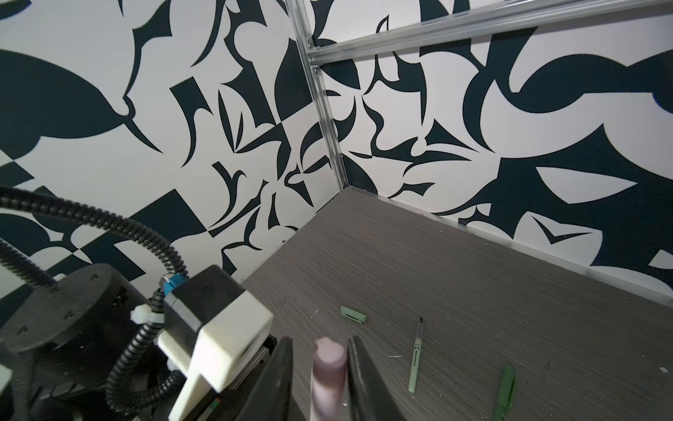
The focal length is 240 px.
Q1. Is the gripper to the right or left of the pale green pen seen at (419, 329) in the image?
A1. left

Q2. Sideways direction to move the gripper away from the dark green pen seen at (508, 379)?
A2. left

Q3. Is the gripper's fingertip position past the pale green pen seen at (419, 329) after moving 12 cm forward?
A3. no

